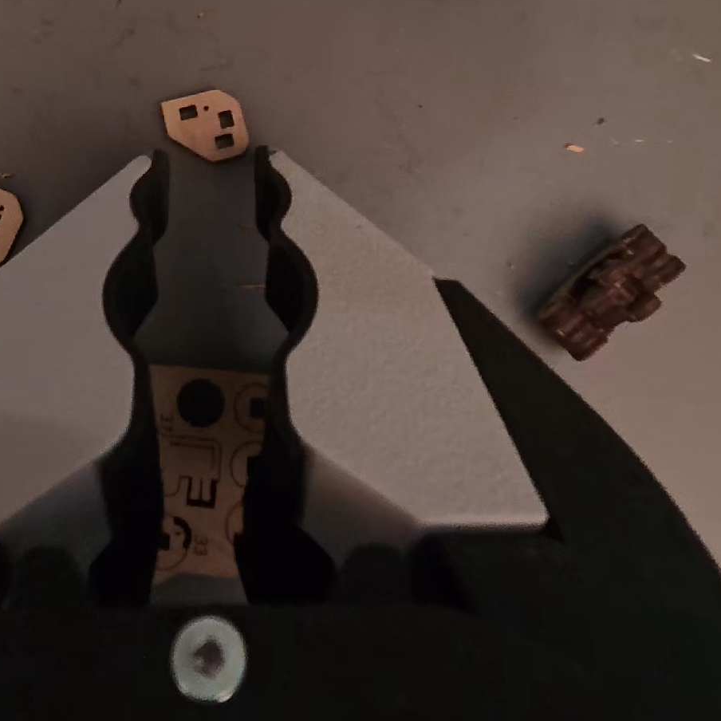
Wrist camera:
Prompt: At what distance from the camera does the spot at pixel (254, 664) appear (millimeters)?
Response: 56

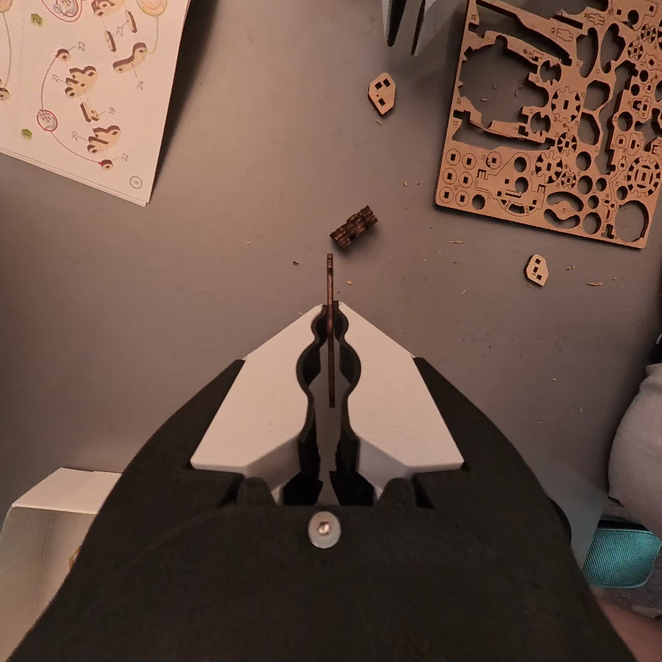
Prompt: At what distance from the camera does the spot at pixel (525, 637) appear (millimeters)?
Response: 39

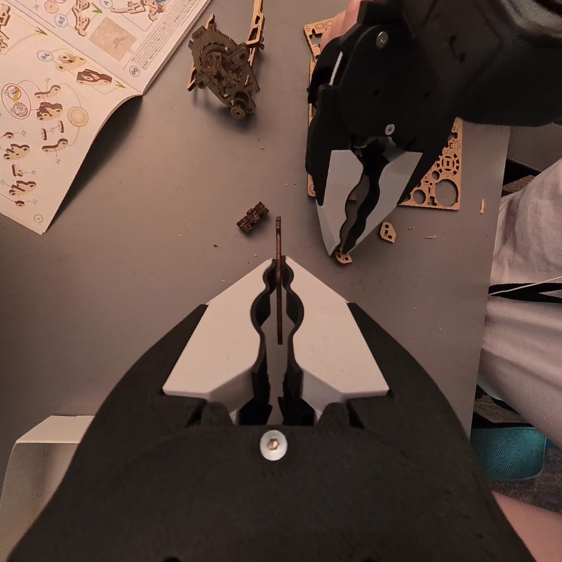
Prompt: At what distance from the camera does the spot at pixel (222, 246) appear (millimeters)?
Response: 224

